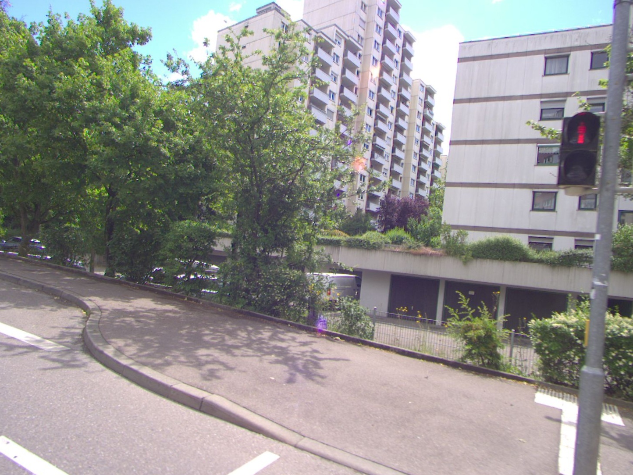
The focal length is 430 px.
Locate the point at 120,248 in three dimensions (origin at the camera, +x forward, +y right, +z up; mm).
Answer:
(11220, -5048, -274)

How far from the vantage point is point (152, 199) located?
1049 centimetres

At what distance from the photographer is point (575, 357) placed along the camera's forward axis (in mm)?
5667

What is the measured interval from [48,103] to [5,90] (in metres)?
3.14

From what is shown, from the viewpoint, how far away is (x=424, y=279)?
2144 cm

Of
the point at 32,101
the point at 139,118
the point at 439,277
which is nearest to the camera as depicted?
the point at 139,118

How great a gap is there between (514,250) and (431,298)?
4497 mm

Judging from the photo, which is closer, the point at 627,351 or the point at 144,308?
the point at 627,351

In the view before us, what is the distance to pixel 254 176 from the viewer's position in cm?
918

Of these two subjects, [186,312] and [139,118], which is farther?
[139,118]

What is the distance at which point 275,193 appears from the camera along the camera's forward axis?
30.6 feet

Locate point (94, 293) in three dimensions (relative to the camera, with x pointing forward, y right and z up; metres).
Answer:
(8.86, -4.53, -1.11)

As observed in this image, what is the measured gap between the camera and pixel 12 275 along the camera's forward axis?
9.82 m

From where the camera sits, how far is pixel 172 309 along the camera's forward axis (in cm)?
819

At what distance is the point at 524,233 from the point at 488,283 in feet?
29.6

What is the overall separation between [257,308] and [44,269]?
6.84 m

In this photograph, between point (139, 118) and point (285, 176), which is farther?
point (139, 118)

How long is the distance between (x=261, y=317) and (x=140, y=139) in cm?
494

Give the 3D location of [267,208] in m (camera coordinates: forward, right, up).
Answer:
(10.01, -1.13, 0.64)

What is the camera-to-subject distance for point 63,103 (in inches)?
409

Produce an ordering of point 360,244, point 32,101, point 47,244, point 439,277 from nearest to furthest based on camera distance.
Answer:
point 32,101 → point 47,244 → point 439,277 → point 360,244

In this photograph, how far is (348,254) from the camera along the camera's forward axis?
882 inches

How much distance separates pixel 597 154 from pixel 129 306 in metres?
7.47
